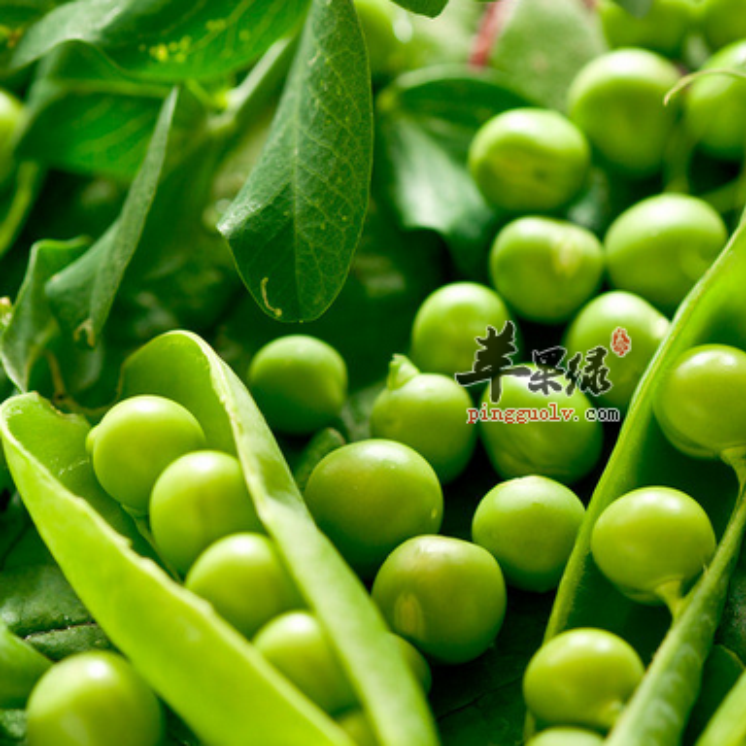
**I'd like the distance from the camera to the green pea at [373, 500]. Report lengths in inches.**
4.6 in

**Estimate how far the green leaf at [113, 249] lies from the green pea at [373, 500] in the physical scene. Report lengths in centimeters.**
3.1 cm

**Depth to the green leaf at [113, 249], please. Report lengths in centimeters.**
13.0 cm

